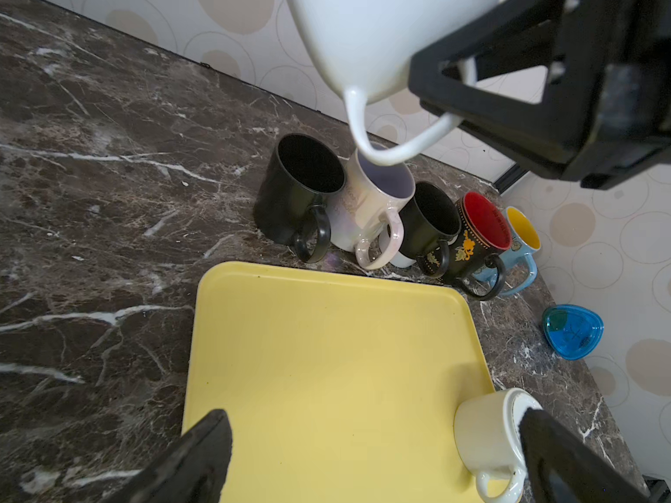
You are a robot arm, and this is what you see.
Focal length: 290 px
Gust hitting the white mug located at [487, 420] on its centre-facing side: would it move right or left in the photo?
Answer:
right
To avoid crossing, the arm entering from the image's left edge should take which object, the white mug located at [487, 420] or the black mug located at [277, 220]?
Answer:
the black mug
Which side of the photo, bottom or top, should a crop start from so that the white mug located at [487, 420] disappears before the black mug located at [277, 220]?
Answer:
bottom
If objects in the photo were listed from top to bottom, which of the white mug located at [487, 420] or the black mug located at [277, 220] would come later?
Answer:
the white mug
